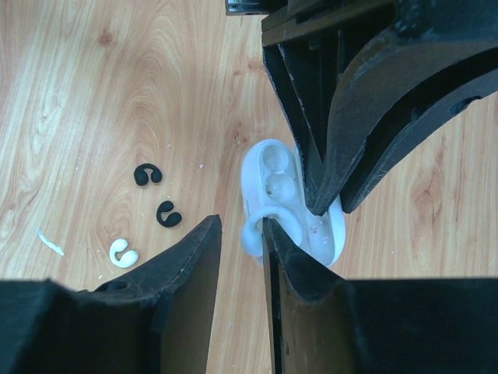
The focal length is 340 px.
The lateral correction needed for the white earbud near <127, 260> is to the left.
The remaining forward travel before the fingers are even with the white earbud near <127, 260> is 7 cm.
